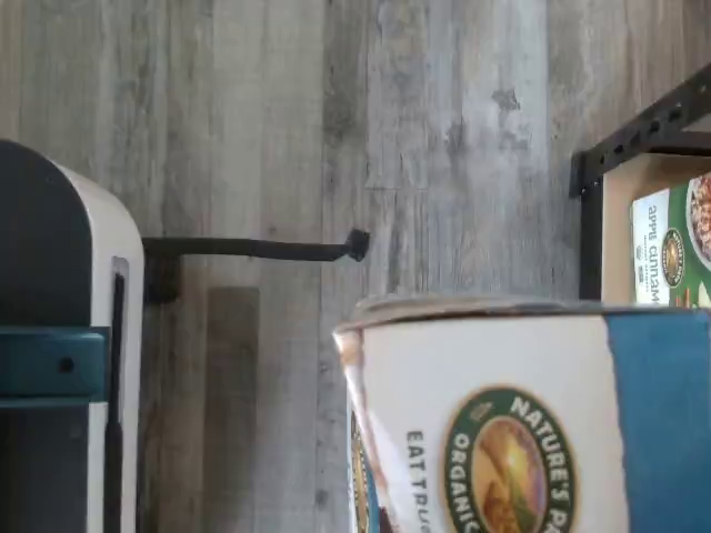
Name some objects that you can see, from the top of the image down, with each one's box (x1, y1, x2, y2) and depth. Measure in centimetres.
black metal shelf: [570, 63, 711, 300]; 52.2 cm
green and white box: [631, 173, 711, 308]; 56.7 cm

